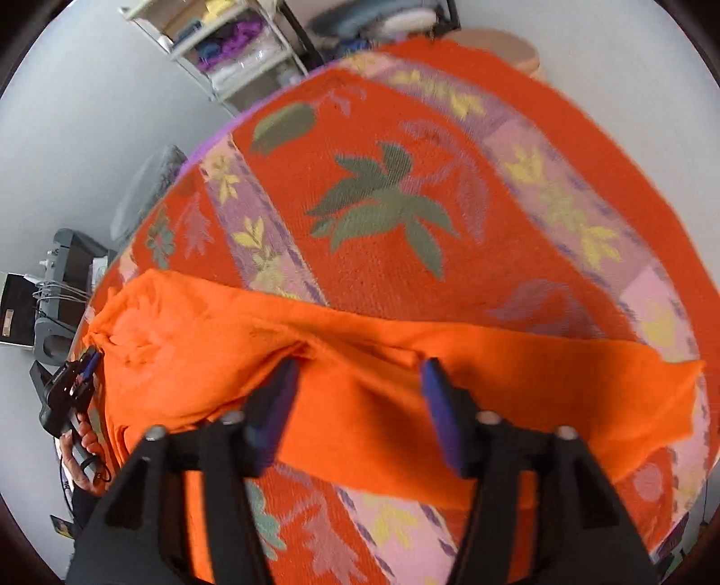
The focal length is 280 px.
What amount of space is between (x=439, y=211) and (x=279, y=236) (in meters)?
0.096

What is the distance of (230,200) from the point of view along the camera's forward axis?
19.8cm

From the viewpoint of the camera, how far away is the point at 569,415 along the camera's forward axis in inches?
3.75

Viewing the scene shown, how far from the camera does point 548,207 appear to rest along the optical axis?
10.8 centimetres

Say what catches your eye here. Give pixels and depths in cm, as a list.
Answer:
- patterned blanket [383,203]: 14.3 cm
- orange garment [405,374]: 13.3 cm

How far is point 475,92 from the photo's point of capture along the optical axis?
0.480 feet

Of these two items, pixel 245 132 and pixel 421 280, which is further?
pixel 245 132

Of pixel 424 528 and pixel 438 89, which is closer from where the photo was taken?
pixel 424 528

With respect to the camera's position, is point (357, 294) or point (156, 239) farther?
point (156, 239)

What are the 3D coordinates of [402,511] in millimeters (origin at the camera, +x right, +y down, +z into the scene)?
(23, 116, 113)

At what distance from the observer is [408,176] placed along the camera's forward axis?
142 mm

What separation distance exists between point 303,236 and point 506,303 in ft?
0.384

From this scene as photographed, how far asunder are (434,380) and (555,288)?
7.7 centimetres

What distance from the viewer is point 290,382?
0.101 metres

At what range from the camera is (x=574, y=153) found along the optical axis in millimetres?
112

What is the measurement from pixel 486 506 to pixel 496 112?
0.659 feet

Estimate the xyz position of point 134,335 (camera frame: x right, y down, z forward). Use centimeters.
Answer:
(-24.1, 4.3, 22.0)

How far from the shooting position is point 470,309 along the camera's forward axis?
0.413 feet
